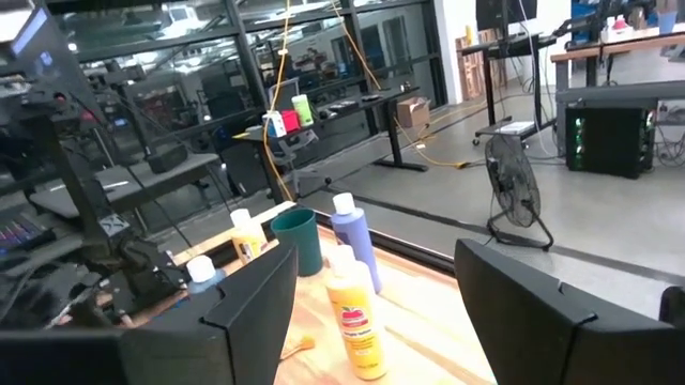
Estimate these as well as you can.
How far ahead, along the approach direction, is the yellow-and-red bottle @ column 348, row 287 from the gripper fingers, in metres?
approximately 0.203 metres
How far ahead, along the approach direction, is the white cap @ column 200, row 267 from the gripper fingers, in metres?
approximately 0.264 metres
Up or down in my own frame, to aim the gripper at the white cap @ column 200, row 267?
down
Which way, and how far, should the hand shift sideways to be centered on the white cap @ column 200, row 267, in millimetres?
left by 192 millimetres
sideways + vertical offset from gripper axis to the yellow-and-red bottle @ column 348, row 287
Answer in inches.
left by 0.5 inches, then down by 6.3 inches
